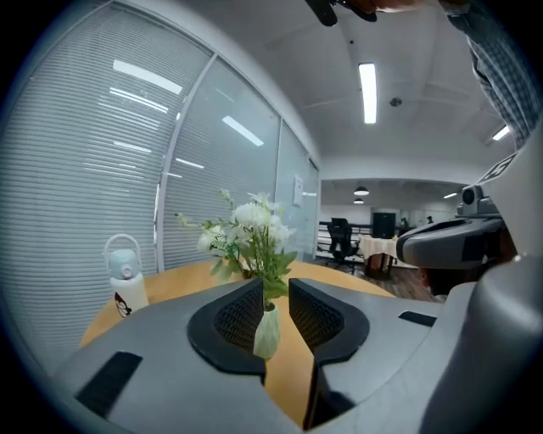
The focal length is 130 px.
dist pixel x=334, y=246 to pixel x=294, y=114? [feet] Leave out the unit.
8.4
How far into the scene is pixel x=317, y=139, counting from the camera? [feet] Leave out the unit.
9.4
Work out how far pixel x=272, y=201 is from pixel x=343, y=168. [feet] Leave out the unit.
8.3
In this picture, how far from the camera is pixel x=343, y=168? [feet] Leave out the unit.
9.6
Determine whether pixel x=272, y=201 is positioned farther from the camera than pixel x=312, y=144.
no
